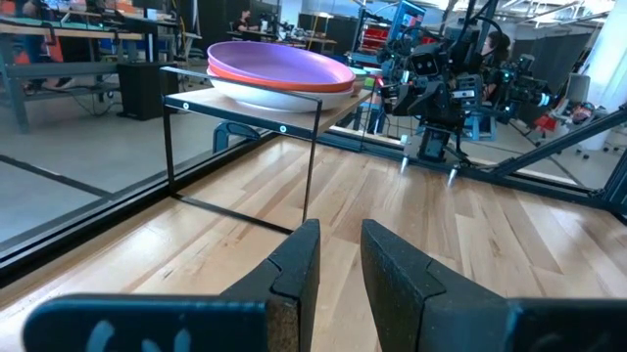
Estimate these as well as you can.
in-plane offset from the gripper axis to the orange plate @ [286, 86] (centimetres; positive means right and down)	-4.3, -3.1
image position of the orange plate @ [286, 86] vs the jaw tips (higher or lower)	higher
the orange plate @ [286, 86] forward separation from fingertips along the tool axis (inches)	10.6
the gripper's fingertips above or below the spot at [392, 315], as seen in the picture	above
